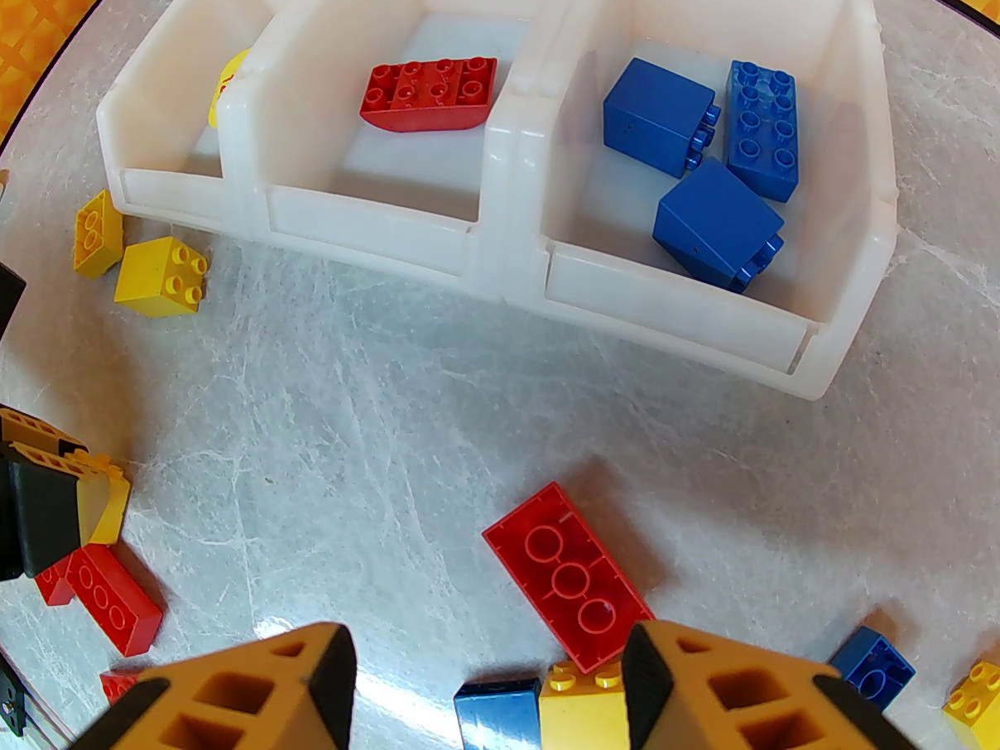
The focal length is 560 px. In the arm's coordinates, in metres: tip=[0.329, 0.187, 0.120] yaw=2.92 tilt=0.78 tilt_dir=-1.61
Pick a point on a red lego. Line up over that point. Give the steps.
Red lego: at (545, 545)
Going straight down, the gripper lands at: (531, 576)
Offset right in the image ≈ 0.005 m
Offset up in the image ≈ 0.011 m
Image right, in the arm's axes = (cos(yaw), sin(yaw)) = (cos(2.92), sin(2.92)) = (-0.976, 0.220)
Image up, in the arm's axes = (-sin(yaw), cos(yaw)) = (-0.220, -0.976)
Move = offset right × image right + offset up × image up = 0.005 × (-0.976, 0.220) + 0.011 × (-0.220, -0.976) = (-0.007, -0.010) m
Goal = tip + move = (0.329, 0.187) + (-0.007, -0.010) = (0.322, 0.177) m
Distance to move = √((-0.007)² + (-0.010)²) = 0.012 m
Lined up before the move (within 0.02 m)? 0.012 < 0.02, so yes
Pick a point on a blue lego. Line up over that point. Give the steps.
Blue lego: at (659, 118)
Going straight down, the gripper lands at: (531, 576)
Offset right in the image ≈ 0.059 m
Offset up in the image ≈ 0.165 m
Image right, in the arm's axes = (cos(yaw), sin(yaw)) = (cos(2.92), sin(2.92)) = (-0.976, 0.220)
Image up, in the arm's axes = (-sin(yaw), cos(yaw)) = (-0.220, -0.976)
Move = offset right × image right + offset up × image up = 0.059 × (-0.976, 0.220) + 0.165 × (-0.220, -0.976) = (-0.094, -0.148) m
Goal = tip + move = (0.329, 0.187) + (-0.094, -0.148) = (0.235, 0.039) m
Distance to move = √((-0.094)² + (-0.148)²) = 0.175 m
Lined up before the move (within 0.02 m)? 0.175 ≥ 0.02, so no
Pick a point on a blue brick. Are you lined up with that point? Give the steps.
Blue brick: at (711, 221)
Going straight down, the gripper lands at: (531, 576)
Offset right in the image ≈ 0.071 m
Offset up in the image ≈ 0.118 m
Image right, in the arm's axes = (cos(yaw), sin(yaw)) = (cos(2.92), sin(2.92)) = (-0.976, 0.220)
Image up, in the arm's axes = (-sin(yaw), cos(yaw)) = (-0.220, -0.976)
Move = offset right × image right + offset up × image up = 0.071 × (-0.976, 0.220) + 0.118 × (-0.220, -0.976) = (-0.095, -0.100) m
Goal = tip + move = (0.329, 0.187) + (-0.095, -0.100) = (0.234, 0.087) m
Distance to move = √((-0.095)² + (-0.100)²) = 0.138 m
Lined up (within 0.02 m)? 0.138 ≥ 0.02, so no
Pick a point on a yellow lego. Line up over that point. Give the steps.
Yellow lego: at (159, 283)
Going straight down, the gripper lands at: (531, 576)
Offset right in the image ≈ -0.175 m
Offset up in the image ≈ 0.125 m
Image right, in the arm's axes = (cos(yaw), sin(yaw)) = (cos(2.92), sin(2.92)) = (-0.976, 0.220)
Image up, in the arm's axes = (-sin(yaw), cos(yaw)) = (-0.220, -0.976)
Move = offset right × image right + offset up × image up = -0.175 × (-0.976, 0.220) + 0.125 × (-0.220, -0.976) = (0.143, -0.161) m
Goal = tip + move = (0.329, 0.187) + (0.143, -0.161) = (0.472, 0.026) m
Distance to move = √(0.143² + (-0.161)²) = 0.215 m
Lined up before the move (within 0.02 m)? 0.215 ≥ 0.02, so no
